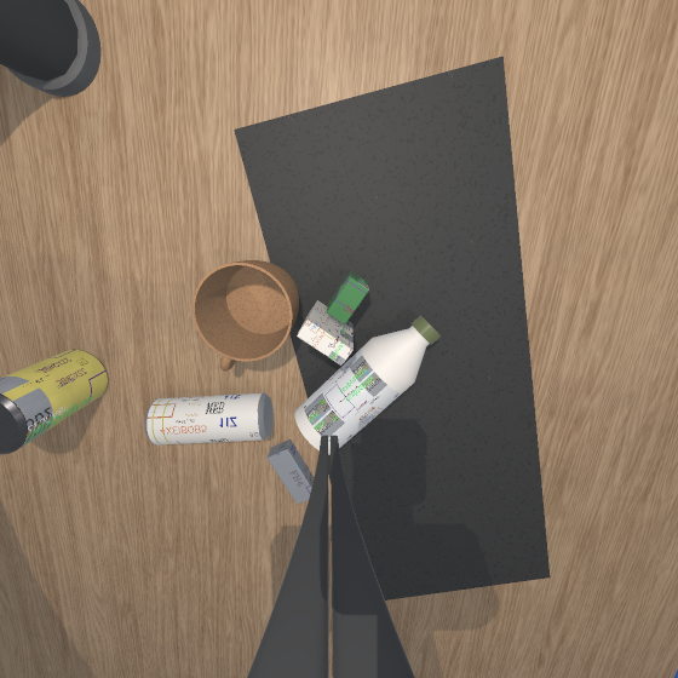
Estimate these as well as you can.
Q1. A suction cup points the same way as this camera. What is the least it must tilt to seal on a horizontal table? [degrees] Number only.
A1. 16

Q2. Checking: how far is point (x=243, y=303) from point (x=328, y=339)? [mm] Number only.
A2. 134

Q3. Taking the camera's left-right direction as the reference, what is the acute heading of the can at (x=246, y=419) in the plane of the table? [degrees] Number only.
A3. 4

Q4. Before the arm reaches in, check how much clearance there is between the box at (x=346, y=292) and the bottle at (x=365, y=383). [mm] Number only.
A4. 36

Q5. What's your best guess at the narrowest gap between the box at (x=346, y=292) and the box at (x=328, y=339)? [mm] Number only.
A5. 7

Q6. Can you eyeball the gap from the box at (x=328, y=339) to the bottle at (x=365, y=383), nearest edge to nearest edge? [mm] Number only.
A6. 17

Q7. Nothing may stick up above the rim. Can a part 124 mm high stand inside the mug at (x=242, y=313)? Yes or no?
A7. no

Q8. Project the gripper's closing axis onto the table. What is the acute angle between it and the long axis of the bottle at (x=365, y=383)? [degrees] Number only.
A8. 46

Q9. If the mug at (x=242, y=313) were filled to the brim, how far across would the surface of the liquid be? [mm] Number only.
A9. 87

